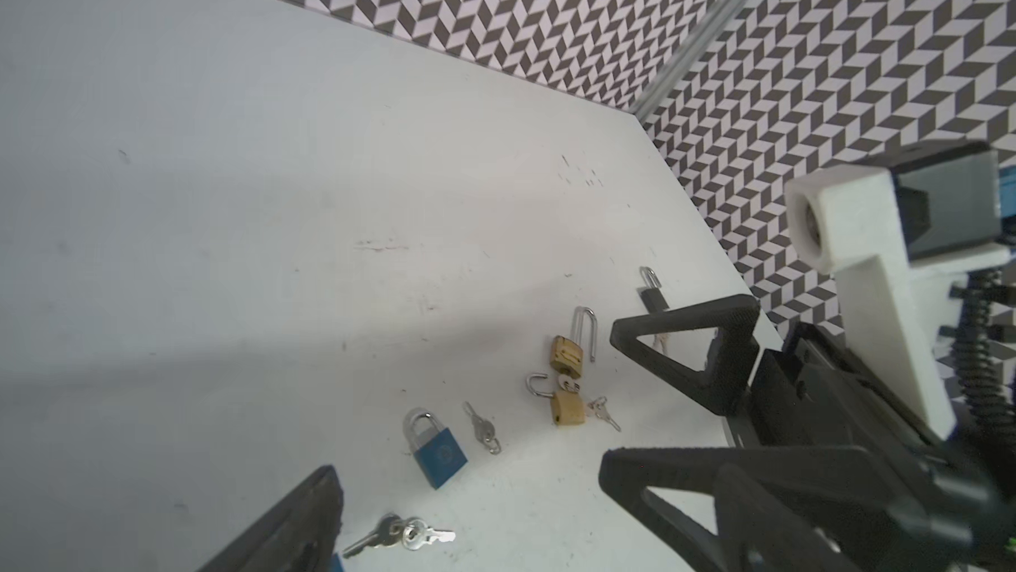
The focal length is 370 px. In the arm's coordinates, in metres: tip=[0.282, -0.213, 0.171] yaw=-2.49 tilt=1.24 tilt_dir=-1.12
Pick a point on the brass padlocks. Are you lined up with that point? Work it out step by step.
Brass padlocks: pixel (566, 358)
Going straight down, the gripper lands at: (368, 562)
Offset right in the picture ≈ 0.132 m
Offset up in the picture ≈ 0.140 m
Picture right, in the arm's axes = (cos(yaw), sin(yaw)) = (cos(-2.49), sin(-2.49)) = (-0.795, -0.606)
Picture up, in the arm's axes = (-sin(yaw), cos(yaw)) = (0.606, -0.795)
Move = offset right × picture right + offset up × picture up = 0.132 × (-0.795, -0.606) + 0.140 × (0.606, -0.795) = (-0.020, -0.191) m
Target = tip + move = (0.282, -0.213) + (-0.020, -0.191) = (0.262, -0.404) m
Length of the move = √((-0.020)² + (-0.191)²) = 0.192 m
Lined up (within 0.02 m)? 0.192 ≥ 0.02, so no
